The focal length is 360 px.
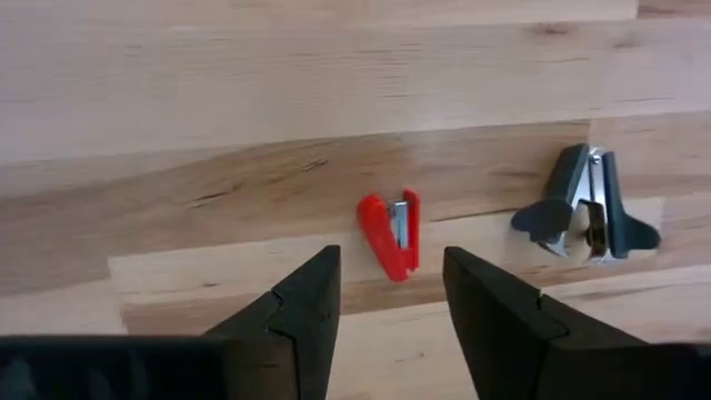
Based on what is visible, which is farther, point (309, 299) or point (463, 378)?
point (463, 378)

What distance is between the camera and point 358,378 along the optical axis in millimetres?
193

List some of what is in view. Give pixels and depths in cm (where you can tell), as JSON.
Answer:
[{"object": "small red stapler", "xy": [391, 233], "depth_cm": 16.3}, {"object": "dark grey staple remover", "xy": [583, 207]}]

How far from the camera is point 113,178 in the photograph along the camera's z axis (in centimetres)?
15.1

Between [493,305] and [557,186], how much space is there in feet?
0.40

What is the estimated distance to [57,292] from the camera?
159mm

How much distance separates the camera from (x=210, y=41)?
0.469 feet

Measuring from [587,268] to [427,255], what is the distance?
0.09 metres

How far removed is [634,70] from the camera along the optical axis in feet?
0.56

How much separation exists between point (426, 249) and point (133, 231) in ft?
0.44

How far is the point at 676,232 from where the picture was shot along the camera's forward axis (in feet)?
0.65

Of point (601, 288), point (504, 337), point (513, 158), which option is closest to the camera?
point (504, 337)

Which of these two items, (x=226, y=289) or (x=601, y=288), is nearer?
(x=226, y=289)

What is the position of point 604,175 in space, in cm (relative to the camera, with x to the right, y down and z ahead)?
(11.6, -1.3, 16.7)

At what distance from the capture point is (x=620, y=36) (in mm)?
166

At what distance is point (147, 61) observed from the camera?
0.14 m

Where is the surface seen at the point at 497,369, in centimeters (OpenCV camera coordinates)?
(2.8, 3.3, 7.1)

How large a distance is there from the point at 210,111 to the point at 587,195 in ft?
0.56
